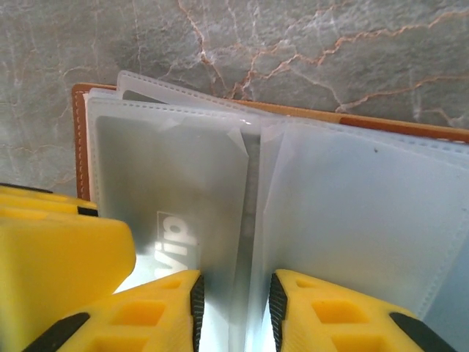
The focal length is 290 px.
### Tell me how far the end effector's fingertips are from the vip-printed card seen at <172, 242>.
2.5 cm

